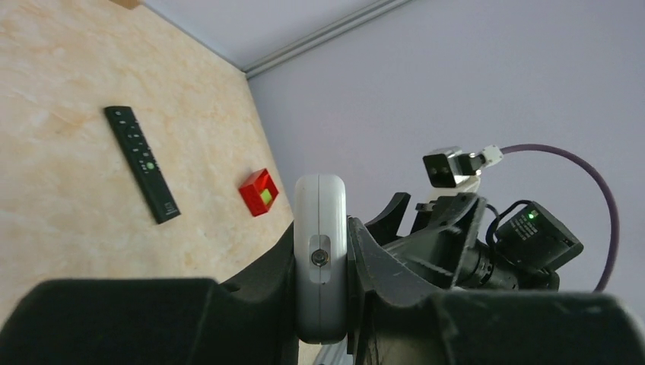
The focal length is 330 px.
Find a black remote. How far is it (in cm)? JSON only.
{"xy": [124, 123], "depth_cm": 39.4}
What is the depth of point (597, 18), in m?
0.735
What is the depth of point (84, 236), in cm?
31.2
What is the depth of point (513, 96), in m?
0.775
